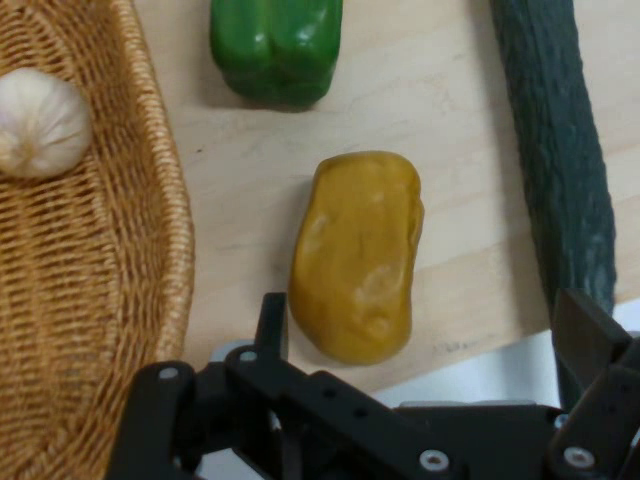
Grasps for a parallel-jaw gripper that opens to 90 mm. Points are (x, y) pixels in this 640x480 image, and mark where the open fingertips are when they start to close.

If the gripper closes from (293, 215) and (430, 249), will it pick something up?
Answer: Yes

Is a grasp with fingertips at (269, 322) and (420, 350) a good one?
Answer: Yes

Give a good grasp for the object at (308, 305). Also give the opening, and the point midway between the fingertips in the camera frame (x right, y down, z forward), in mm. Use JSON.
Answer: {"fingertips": [[273, 254], [433, 274]], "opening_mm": 72, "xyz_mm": [14, 11, 271]}

